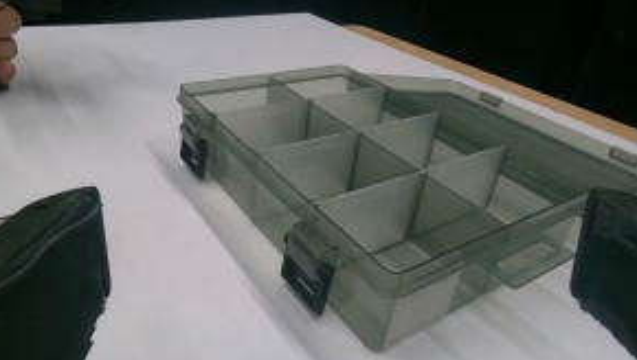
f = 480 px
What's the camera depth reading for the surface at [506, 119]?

0.394 m

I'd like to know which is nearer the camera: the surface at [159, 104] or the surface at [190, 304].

the surface at [190, 304]

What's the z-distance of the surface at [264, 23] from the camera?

0.615 m

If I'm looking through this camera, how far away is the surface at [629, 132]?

0.436 m

